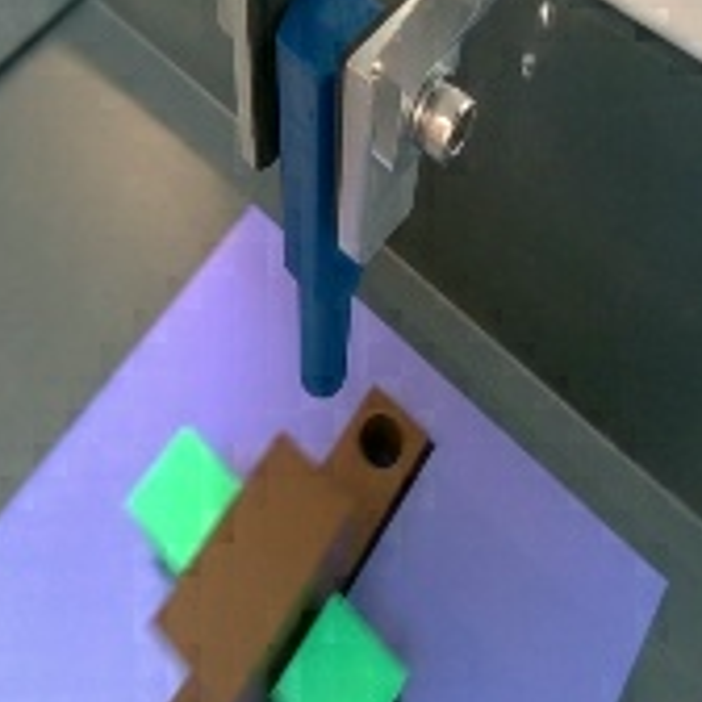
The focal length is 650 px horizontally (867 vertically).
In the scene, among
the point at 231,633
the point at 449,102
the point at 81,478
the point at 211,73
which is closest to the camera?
the point at 449,102

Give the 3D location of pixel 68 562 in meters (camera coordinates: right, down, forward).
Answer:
(-0.119, 0.067, 0.268)

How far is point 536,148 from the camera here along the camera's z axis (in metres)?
0.308

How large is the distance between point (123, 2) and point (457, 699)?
40.3cm

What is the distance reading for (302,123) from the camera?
0.129m

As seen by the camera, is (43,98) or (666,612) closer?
(666,612)

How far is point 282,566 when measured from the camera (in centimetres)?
19.6

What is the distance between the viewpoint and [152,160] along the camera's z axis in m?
0.414

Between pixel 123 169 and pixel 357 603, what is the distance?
264 millimetres

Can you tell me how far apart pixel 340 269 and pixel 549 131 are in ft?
0.576

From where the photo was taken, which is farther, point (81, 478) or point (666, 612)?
point (666, 612)

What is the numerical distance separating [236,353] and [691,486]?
232 millimetres

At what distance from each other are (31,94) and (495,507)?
367mm

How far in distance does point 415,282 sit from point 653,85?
6.35 inches

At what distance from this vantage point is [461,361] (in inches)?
14.71

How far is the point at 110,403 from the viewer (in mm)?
295

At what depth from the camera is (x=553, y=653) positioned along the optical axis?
269mm

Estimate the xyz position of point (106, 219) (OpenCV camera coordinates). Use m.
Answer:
(-0.154, -0.062, 0.396)

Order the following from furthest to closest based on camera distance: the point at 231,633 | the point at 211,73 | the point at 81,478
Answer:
the point at 211,73
the point at 81,478
the point at 231,633

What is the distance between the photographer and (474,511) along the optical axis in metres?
0.288

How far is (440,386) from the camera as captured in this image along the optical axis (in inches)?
12.14

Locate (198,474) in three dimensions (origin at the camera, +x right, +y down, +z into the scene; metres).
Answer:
(-0.054, 0.033, 0.229)

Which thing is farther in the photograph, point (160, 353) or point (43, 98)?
point (43, 98)
